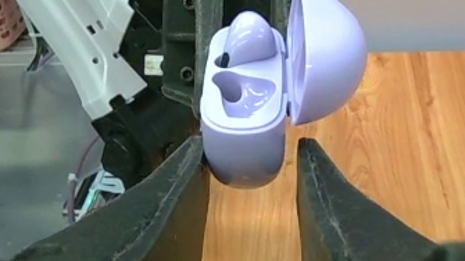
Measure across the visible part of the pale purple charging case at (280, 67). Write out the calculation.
Physical span ≈ 4.8 cm
Opposite edges: (204, 147), (342, 4)
Span in the image = √((342 - 204)² + (147 - 4)²) = 199 px
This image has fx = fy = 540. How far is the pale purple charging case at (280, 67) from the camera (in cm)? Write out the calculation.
Depth = focal length × physical span / span in the image = 540 × 4.8 / 199 = 13.0 cm
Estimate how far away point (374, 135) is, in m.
0.633
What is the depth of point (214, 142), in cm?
12.7
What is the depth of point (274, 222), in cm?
54.2
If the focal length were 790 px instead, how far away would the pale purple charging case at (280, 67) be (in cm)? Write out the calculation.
Depth = focal length × physical span / span in the image = 790 × 4.8 / 199 = 19.1 cm
